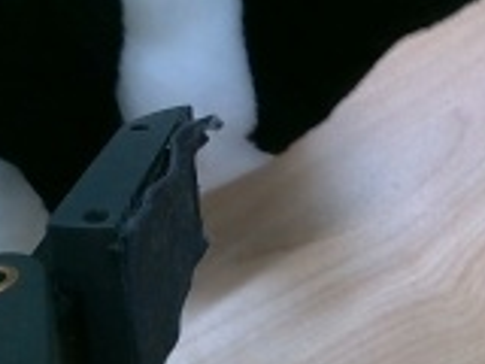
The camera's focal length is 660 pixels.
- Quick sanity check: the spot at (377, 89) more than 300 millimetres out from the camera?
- No
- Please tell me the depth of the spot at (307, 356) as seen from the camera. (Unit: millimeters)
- About 199 millimetres
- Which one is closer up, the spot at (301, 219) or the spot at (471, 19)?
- The spot at (301, 219)
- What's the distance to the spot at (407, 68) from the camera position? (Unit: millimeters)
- About 242 millimetres
